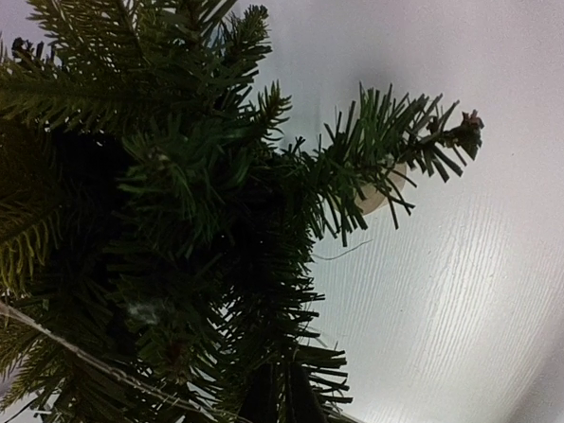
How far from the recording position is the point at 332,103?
346mm

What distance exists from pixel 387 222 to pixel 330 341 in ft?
0.612

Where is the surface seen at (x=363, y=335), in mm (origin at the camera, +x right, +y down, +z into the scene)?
(101, 153, 375)

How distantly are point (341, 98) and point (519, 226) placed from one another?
22.5 cm

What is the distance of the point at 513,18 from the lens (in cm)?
20.6

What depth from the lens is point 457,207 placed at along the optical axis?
0.924ft

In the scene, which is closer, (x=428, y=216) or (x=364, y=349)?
(x=428, y=216)

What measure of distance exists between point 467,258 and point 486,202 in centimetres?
5.9

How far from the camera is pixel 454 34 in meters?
0.246

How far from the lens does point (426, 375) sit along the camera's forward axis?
0.328 meters

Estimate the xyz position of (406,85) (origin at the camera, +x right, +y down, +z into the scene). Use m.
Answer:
(0.122, -0.124, 0.289)

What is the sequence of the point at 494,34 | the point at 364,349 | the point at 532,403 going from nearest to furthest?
1. the point at 494,34
2. the point at 532,403
3. the point at 364,349

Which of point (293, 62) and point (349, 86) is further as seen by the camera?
point (293, 62)

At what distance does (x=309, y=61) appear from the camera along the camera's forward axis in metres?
0.351

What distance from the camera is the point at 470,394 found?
0.962ft

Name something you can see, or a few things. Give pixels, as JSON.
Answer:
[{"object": "thin light wire", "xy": [100, 366]}]

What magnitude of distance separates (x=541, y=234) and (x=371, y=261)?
18.6cm

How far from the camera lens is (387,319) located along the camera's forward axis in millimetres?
351
